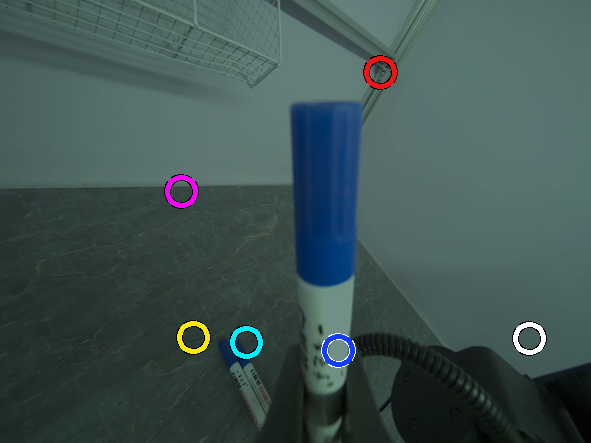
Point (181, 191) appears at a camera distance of 0.534 m.
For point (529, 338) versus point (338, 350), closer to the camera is point (338, 350).
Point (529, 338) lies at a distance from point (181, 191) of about 0.777 m.
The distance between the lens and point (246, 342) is 0.379 m.
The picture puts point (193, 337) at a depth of 0.355 m.
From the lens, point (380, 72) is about 0.665 m away.
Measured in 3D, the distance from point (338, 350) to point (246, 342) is 0.353 m.
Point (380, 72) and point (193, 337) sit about 0.720 m from each other.
